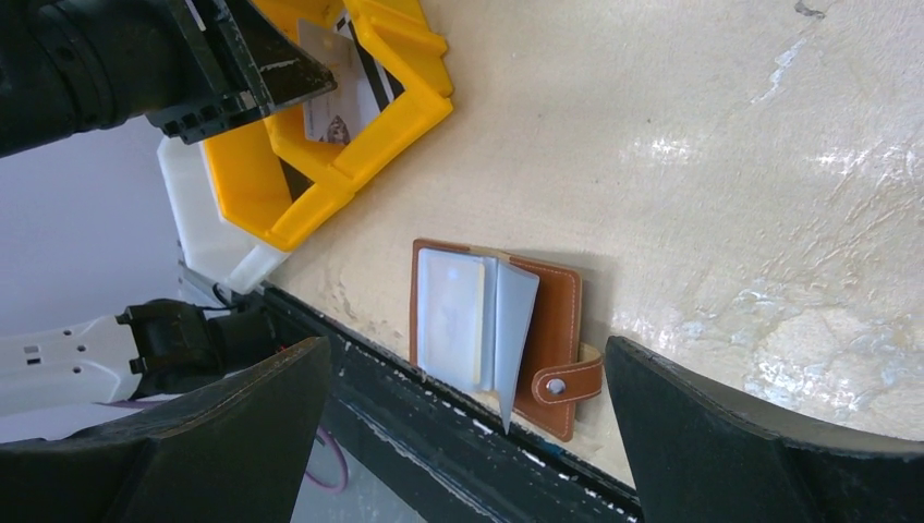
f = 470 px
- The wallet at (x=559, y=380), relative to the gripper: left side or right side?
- Right
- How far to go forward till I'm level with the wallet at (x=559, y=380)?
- 2.0 inches
